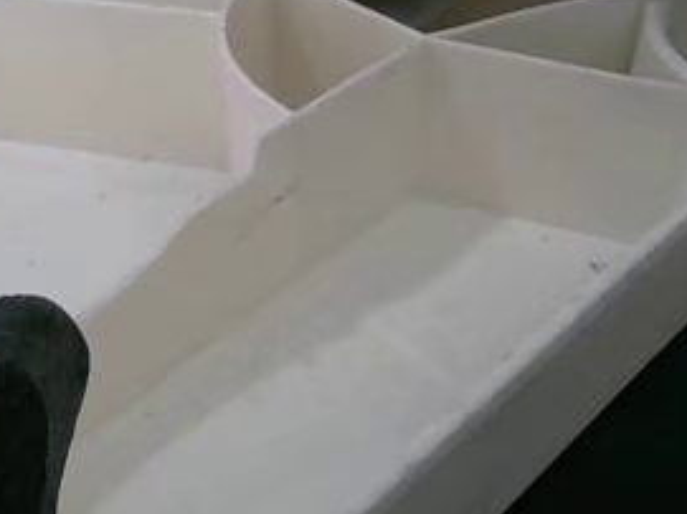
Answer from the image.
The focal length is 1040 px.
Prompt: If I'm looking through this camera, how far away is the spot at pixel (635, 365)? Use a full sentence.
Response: In this image, the depth of the spot at pixel (635, 365) is roughly 6 inches.

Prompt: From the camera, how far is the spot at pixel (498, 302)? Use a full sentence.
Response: The camera depth at the spot at pixel (498, 302) is 7 inches.

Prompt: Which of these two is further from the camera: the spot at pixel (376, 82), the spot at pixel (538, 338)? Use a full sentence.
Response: Ranking the spot at pixel (376, 82) and the spot at pixel (538, 338) by depth, the farther comes out as the spot at pixel (376, 82).

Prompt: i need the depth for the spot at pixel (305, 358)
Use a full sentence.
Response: The depth of the spot at pixel (305, 358) is 7 inches.

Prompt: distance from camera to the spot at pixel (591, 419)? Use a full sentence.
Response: The distance from the camera to the spot at pixel (591, 419) is 6 inches.

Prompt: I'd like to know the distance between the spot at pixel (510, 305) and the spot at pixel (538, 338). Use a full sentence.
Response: The Euclidean distance from the spot at pixel (510, 305) to the spot at pixel (538, 338) measures 2 inches.

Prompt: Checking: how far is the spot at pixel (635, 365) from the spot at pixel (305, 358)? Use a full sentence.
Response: distance from the spot at pixel (635, 365) to the spot at pixel (305, 358) is roughly 2 inches

